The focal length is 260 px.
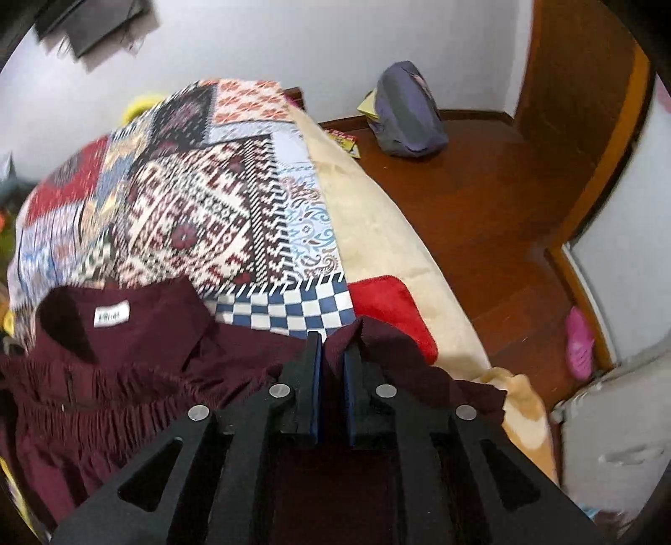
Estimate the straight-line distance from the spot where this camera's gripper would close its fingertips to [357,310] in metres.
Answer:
0.101

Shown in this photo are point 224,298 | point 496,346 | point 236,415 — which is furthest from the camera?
point 496,346

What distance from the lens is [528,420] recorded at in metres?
0.139

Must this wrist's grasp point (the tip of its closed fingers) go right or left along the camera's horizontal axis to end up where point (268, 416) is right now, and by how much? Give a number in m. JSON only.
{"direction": "left", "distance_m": 0.018}

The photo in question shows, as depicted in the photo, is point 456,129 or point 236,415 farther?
point 456,129

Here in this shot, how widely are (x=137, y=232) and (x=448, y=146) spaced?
1301mm

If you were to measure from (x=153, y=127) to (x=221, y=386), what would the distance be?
521mm

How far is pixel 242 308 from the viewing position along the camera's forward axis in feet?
0.711

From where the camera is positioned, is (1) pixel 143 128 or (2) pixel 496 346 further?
(2) pixel 496 346

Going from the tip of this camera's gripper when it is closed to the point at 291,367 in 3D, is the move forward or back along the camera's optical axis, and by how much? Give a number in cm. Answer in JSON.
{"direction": "back", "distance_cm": 3.9}

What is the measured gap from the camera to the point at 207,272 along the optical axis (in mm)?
245

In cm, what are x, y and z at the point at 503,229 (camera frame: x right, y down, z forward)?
(66.5, -17.8, 80.0)

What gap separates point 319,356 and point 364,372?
19mm

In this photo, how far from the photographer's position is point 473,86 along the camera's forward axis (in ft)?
3.363

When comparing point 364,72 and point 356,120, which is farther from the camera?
point 356,120

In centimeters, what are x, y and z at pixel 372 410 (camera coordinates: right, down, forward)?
(1.4, 4.1, 7.1)

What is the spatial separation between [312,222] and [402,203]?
730 millimetres

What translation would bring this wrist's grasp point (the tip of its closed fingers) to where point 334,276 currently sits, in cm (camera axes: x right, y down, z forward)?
(0.5, -3.8, 11.7)

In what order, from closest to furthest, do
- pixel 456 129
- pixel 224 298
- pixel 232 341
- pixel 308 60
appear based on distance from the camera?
pixel 232 341
pixel 224 298
pixel 308 60
pixel 456 129

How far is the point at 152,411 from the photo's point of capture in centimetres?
13.7

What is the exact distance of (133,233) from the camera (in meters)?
0.267

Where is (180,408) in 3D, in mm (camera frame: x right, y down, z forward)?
(-99, 89, 139)

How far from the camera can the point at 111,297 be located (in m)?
0.181

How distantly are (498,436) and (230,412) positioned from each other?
79 mm

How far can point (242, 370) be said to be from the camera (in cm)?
16.1

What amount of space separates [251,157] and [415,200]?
75.5 cm

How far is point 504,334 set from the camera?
0.625 meters
